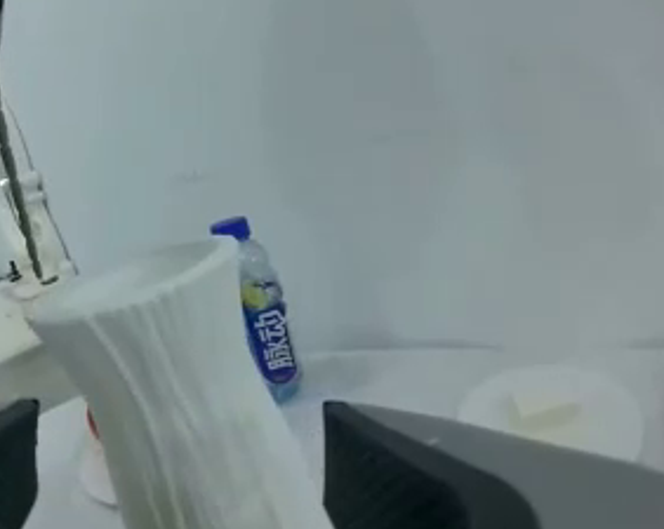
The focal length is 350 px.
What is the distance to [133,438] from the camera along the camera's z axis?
94mm

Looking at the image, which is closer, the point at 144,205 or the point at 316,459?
the point at 316,459

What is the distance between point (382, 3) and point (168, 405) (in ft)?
1.304

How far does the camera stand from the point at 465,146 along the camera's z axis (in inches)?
14.30

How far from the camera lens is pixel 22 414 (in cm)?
6.0

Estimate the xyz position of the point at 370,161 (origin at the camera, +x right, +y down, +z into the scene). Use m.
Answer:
(0.046, -0.112, 0.404)

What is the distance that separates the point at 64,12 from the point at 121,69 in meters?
0.245

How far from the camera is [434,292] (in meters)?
0.436

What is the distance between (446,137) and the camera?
366 millimetres

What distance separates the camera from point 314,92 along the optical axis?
393mm

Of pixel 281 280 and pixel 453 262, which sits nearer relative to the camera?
pixel 453 262

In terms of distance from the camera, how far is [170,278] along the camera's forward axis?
93 mm

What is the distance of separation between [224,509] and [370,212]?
0.357m

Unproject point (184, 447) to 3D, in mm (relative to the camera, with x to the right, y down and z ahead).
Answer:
(-41, 60, 100)

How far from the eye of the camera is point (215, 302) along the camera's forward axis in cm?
10.3

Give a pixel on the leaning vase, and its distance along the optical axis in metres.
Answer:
(201, 464), 0.104 metres

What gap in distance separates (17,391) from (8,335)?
17.3 cm

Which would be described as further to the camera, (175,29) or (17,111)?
(17,111)
